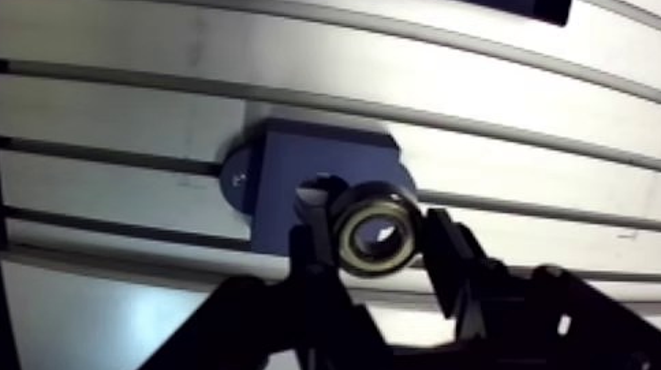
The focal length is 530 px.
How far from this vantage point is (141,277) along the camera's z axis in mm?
323

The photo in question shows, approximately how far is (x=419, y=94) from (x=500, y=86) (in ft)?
0.17

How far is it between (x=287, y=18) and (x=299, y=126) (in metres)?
0.06

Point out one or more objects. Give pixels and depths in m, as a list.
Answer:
- dark blue housing [286,165]: 0.286 m

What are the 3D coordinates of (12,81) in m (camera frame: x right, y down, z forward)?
(-0.188, -0.062, 0.266)

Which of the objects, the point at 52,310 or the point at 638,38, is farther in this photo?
the point at 52,310

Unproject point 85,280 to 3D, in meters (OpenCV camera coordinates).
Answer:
(-0.161, 0.064, 0.315)

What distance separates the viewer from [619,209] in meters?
0.36

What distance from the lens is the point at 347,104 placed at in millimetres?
306

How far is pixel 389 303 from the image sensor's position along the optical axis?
35.8cm

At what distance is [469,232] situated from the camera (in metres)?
0.17

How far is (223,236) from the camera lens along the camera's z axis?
33.5 cm

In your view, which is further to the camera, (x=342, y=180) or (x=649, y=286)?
(x=649, y=286)

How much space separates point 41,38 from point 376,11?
192mm

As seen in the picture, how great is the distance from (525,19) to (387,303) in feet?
0.68

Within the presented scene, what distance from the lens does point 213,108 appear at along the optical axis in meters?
0.29

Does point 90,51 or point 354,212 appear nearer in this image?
point 354,212

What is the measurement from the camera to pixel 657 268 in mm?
389
